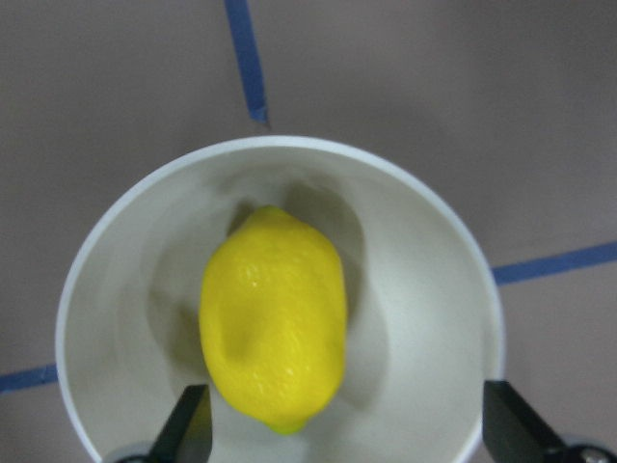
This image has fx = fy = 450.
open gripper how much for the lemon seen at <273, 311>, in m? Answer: It measures about 0.057 metres.
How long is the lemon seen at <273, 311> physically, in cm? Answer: That's around 8.4 centimetres.
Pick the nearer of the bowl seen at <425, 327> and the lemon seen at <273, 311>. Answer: The lemon is the nearer one.
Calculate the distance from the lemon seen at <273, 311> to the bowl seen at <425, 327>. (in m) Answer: Best guess: 0.075 metres.
